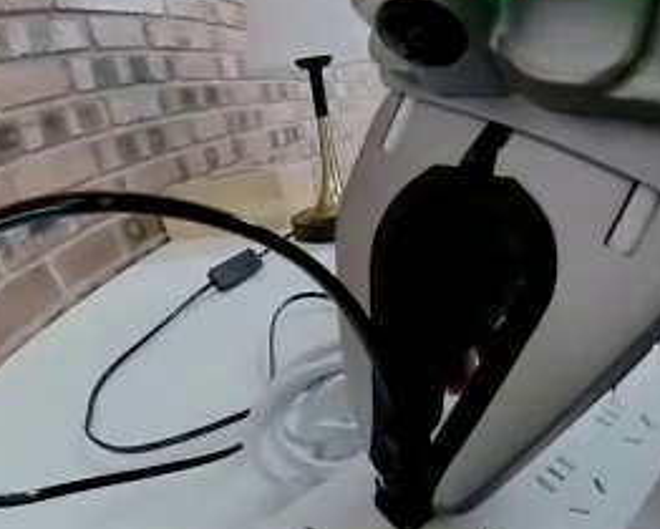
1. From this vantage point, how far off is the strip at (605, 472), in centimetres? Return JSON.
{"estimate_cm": 10.1}
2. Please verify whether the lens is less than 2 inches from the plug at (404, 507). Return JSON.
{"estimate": false}
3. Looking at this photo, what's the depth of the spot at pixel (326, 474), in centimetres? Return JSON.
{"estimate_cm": 13.5}
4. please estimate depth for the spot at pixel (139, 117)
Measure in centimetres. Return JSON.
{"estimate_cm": 62.4}
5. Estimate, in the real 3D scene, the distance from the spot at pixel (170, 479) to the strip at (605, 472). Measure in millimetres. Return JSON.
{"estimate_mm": 209}
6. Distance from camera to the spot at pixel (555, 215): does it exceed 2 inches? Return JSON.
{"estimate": true}
